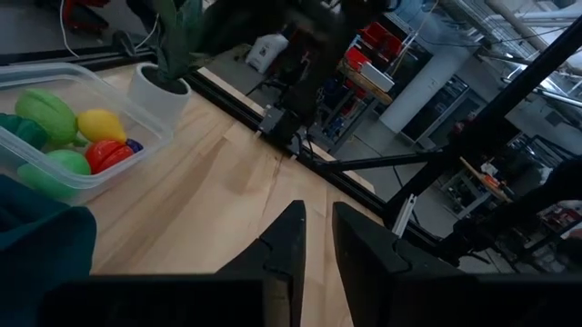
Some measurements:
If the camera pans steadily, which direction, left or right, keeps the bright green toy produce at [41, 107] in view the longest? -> left
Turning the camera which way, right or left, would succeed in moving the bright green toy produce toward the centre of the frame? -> left
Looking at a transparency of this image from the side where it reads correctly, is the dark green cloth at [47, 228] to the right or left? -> left
